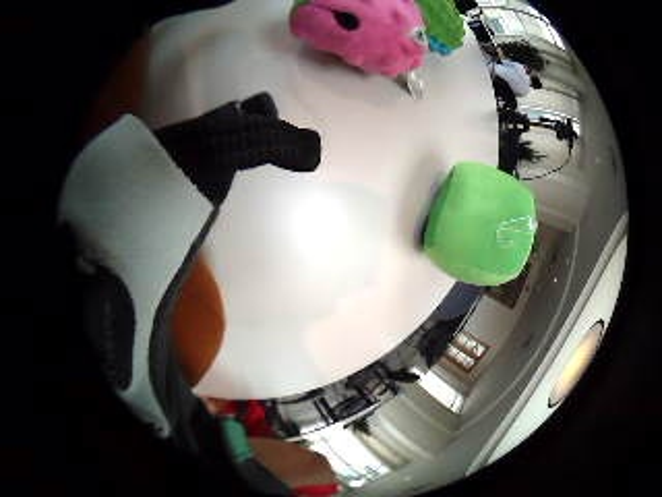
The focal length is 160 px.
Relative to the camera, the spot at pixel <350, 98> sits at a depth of 86 mm.
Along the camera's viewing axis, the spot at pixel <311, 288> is 115 mm out.
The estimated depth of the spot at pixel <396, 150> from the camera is 117 mm.
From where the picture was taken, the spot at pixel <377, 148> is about 109 mm away.
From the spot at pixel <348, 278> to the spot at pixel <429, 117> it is 193 mm.
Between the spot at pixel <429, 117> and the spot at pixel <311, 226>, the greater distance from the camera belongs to the spot at pixel <429, 117>.
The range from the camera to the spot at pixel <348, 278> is 130 mm.
